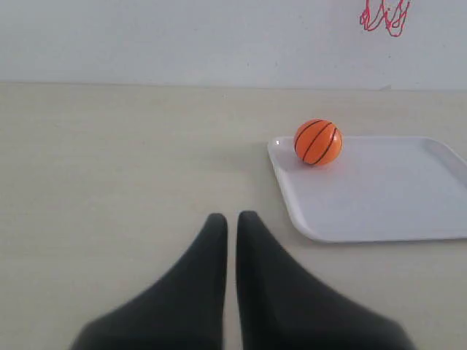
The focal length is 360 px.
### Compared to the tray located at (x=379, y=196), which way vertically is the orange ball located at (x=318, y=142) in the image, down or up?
up

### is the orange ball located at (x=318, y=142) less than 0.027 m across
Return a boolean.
False

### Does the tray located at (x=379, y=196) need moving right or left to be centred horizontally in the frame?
left

